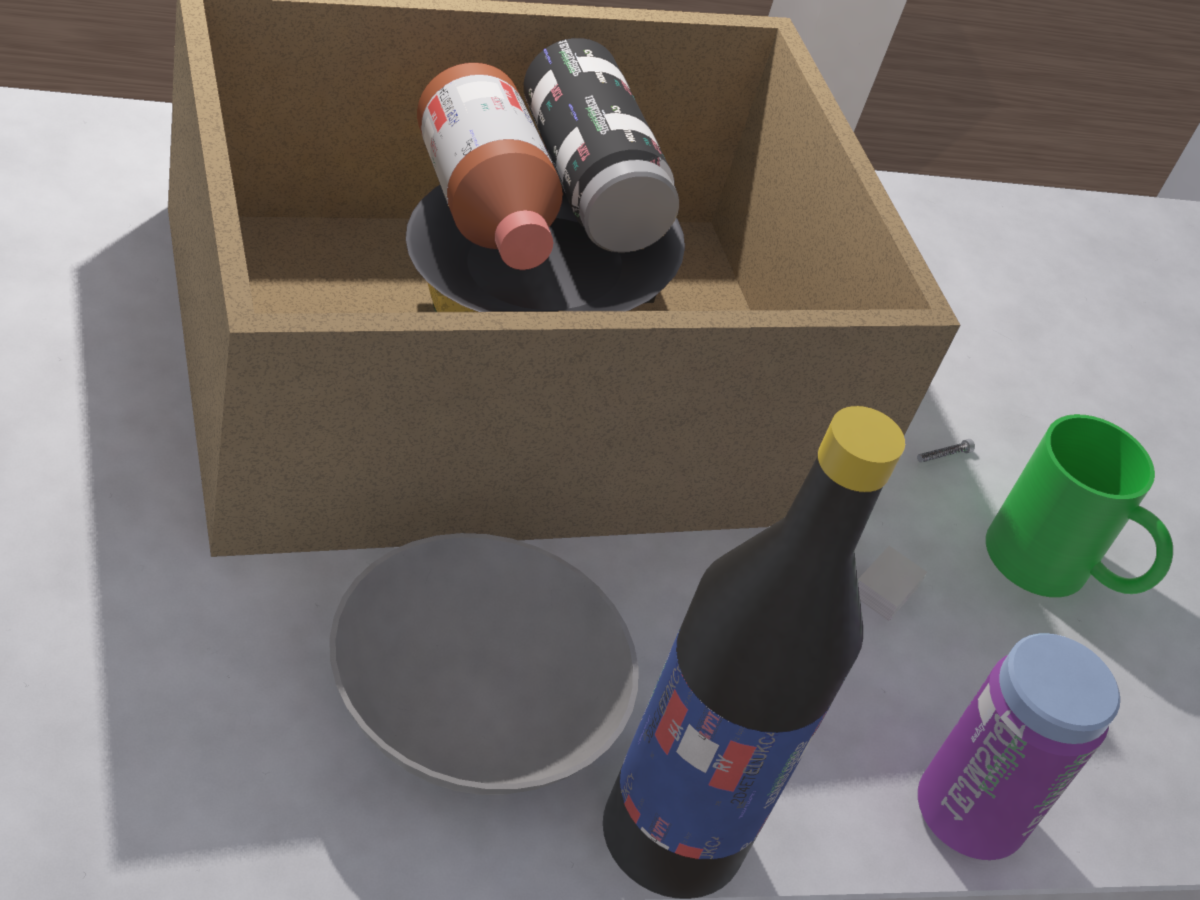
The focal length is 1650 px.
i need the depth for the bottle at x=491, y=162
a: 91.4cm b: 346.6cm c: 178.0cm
a: 91.4cm
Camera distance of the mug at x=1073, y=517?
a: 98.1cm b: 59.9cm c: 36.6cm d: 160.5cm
a: 98.1cm
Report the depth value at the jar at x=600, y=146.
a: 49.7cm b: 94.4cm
b: 94.4cm
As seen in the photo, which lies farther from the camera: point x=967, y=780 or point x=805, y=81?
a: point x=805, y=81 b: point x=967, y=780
a: point x=805, y=81
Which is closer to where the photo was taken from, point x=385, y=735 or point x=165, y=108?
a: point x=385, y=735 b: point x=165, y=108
a: point x=385, y=735
